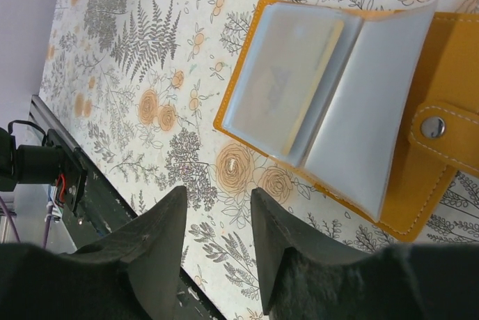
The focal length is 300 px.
range to the card holder located at (468, 42) from gripper tips	129 millimeters
